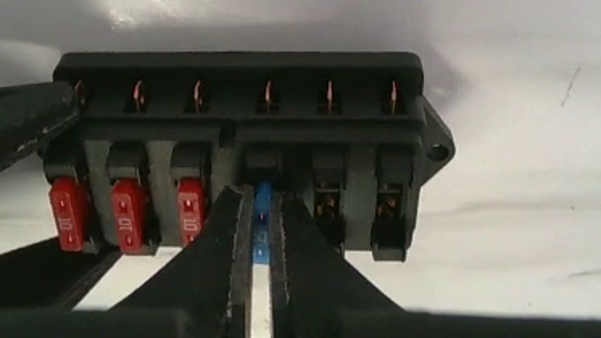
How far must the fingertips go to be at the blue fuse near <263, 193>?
0.9cm.
